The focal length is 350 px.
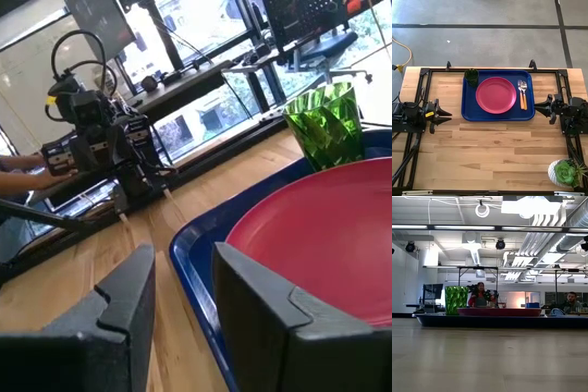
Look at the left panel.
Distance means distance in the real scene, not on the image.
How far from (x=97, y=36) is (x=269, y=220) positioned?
1.14 m

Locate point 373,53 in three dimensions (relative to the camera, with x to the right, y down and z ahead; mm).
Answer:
(1732, -1398, 3676)

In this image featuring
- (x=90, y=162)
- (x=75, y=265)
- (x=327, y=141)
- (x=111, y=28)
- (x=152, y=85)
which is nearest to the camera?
(x=327, y=141)

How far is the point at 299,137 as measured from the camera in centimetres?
49.2

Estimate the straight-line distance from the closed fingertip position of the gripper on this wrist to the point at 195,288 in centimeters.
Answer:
30.9

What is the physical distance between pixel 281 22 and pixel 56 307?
2223 mm

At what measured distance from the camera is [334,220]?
0.42 metres

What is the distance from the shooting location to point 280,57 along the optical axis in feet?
7.56

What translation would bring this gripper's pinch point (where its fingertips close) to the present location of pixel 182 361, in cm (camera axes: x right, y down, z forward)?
(-1.1, 14.2, 23.3)

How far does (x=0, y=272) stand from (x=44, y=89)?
2717 millimetres

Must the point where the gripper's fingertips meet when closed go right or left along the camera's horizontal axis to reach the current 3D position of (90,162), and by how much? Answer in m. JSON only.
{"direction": "left", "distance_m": 0.167}

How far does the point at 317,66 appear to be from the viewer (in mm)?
3632

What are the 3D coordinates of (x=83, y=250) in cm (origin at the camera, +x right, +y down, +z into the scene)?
(-23.0, 11.2, 69.9)

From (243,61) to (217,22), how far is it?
1.20 m

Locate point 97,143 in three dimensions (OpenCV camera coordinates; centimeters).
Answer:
(-16.8, -9.0, 58.5)

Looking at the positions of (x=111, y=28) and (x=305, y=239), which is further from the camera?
(x=111, y=28)

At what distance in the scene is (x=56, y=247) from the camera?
0.75 m

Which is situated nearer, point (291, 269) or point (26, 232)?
point (291, 269)

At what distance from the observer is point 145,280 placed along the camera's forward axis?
0.254 ft

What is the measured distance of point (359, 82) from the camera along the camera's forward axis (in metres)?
3.51

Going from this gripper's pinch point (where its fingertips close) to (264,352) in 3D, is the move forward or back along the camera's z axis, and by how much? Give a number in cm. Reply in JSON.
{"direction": "back", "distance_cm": 3.8}

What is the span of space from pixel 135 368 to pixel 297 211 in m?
0.41

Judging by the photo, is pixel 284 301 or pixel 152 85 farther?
pixel 152 85

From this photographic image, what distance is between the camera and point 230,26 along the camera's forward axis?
141.35 inches

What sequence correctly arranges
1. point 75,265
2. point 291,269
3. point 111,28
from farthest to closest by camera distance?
point 111,28, point 75,265, point 291,269

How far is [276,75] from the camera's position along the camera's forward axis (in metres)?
3.59

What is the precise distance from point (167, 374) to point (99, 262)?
12.59 inches
